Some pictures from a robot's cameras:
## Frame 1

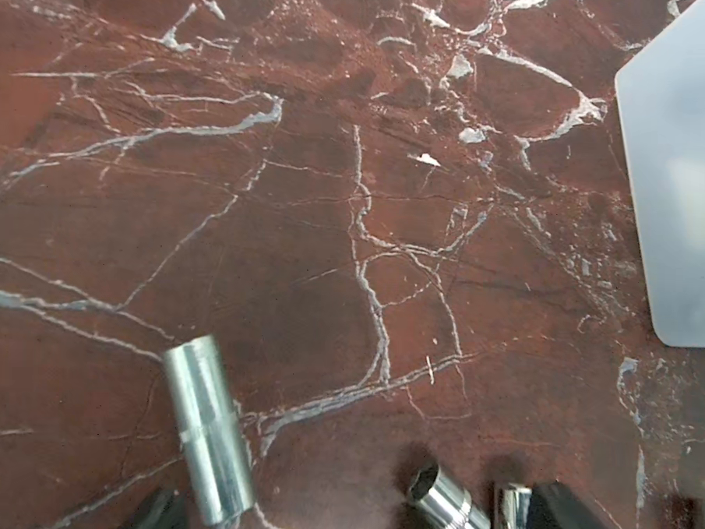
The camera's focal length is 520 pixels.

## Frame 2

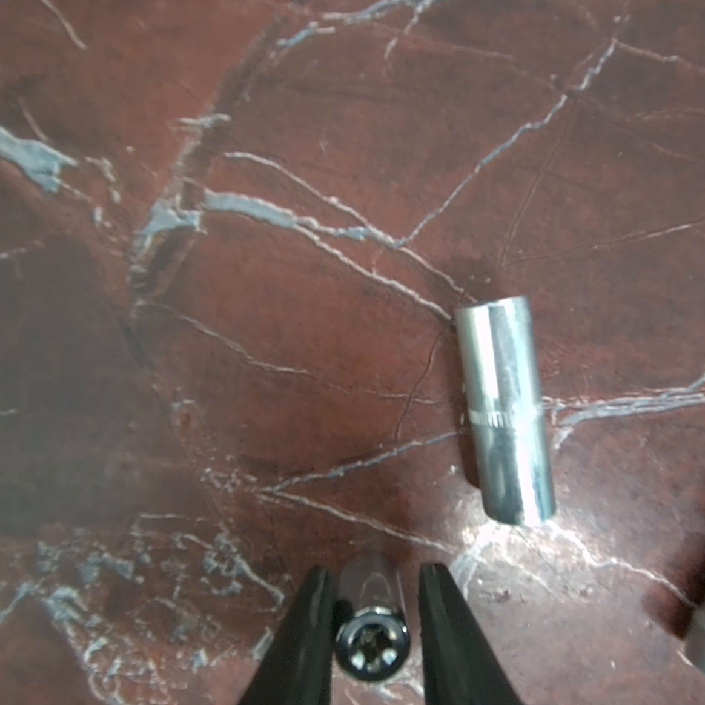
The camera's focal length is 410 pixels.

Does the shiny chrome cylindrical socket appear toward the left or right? right
